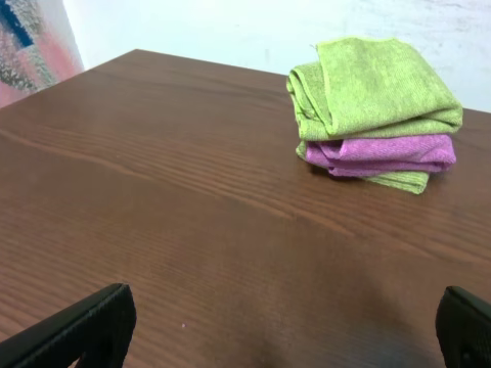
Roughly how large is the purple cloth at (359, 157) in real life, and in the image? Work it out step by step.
Actual size: about 14.8 cm
Endpoints: (307, 160), (453, 152)
Apparent size = sqrt((453 - 307)^2 + (160 - 152)^2) = 146 px
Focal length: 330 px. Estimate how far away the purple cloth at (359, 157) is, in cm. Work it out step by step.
Depth = focal length * actual size / apparent size = 330 * 14.8 / 146 = 33.5 cm
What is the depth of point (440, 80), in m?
0.334
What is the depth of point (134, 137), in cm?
42.9
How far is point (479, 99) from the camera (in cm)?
56.6
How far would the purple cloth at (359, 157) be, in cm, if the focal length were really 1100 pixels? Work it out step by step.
Depth = focal length * actual size / apparent size = 1100 * 14.8 / 146 = 111.5 cm
